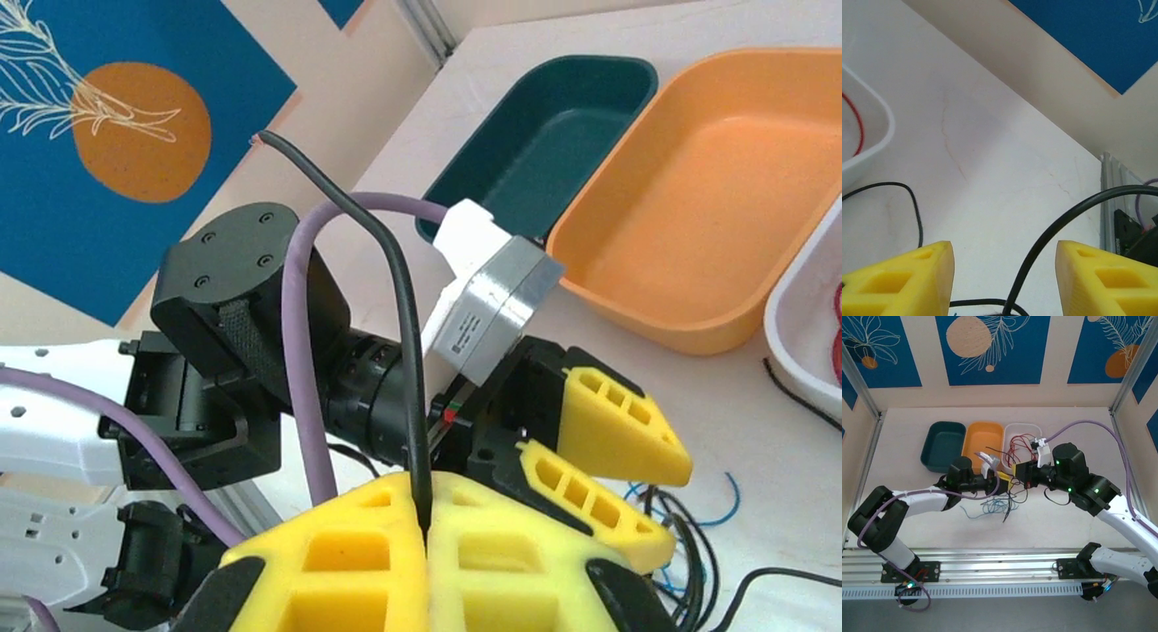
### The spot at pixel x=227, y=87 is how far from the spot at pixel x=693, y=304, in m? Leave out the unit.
0.608

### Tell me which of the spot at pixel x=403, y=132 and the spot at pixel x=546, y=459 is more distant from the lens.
spot at pixel x=403, y=132

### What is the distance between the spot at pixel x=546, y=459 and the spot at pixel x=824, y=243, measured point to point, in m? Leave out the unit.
0.254

